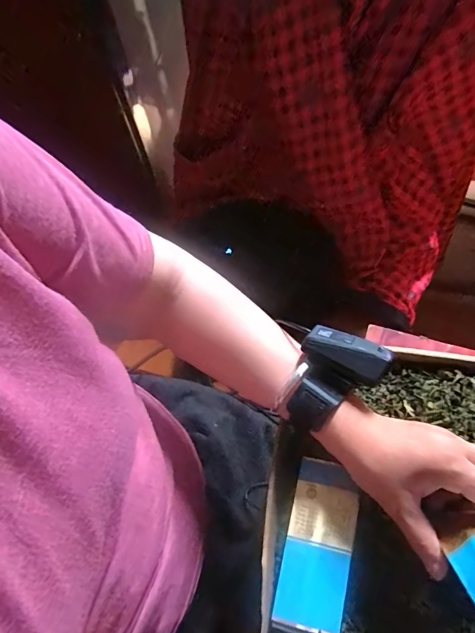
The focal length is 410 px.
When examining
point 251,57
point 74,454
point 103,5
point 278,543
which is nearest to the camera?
point 74,454

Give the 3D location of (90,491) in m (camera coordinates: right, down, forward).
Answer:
(-0.091, 0.113, 0.259)

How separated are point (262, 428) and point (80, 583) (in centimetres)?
28.5

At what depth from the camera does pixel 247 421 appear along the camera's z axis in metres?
0.508

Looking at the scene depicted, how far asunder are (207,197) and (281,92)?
26.1cm

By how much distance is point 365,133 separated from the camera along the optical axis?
0.550 metres

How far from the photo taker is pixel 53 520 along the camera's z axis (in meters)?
0.235

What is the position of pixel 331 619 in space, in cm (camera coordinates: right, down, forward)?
(7.4, 23.6, 29.3)

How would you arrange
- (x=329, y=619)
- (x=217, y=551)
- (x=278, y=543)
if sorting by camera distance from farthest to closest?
(x=217, y=551), (x=278, y=543), (x=329, y=619)

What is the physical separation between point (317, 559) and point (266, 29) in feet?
2.001

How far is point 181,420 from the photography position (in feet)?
1.630

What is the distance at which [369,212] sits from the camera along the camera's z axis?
62.8 cm

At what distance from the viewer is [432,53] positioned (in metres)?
0.489

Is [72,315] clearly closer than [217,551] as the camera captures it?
Yes

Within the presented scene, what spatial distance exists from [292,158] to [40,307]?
49.4 centimetres

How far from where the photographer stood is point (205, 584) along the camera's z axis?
0.446 metres

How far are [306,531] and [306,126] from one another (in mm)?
517

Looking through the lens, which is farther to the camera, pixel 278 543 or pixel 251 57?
pixel 251 57

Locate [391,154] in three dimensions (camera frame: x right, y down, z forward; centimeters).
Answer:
(22.2, -22.6, 57.9)

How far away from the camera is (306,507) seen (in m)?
0.338

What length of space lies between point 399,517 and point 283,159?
1.742 ft

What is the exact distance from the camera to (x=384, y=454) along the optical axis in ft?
0.965

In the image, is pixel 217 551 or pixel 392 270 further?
pixel 392 270
